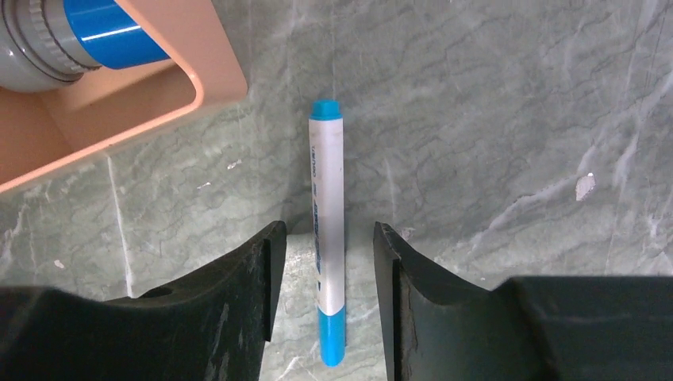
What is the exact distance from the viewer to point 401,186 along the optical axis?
0.479 ft

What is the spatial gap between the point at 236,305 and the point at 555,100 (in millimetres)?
135

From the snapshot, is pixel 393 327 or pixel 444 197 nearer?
pixel 393 327

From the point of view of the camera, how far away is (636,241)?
149 mm

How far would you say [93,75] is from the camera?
0.133 metres

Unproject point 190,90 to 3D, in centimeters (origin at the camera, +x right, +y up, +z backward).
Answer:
(-6.0, 3.9, -13.4)

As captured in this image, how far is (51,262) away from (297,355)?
0.418ft

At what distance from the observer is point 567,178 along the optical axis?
5.59 inches

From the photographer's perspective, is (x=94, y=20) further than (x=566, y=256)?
No

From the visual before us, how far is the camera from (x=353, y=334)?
17.0 cm

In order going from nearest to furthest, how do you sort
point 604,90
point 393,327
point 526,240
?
point 393,327
point 604,90
point 526,240

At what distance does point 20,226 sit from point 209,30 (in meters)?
0.134

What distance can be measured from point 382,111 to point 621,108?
0.093 metres

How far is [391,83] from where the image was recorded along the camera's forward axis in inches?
5.25

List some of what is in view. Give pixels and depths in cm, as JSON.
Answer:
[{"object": "white marker", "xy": [327, 199], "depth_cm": 13.8}, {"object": "blue-grey cylinder", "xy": [72, 32], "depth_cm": 10.4}]

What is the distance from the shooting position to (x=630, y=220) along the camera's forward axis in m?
0.146

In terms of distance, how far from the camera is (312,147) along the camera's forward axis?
0.440ft

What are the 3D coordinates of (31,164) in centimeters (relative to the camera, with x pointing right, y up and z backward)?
(-11.5, 0.9, -12.5)
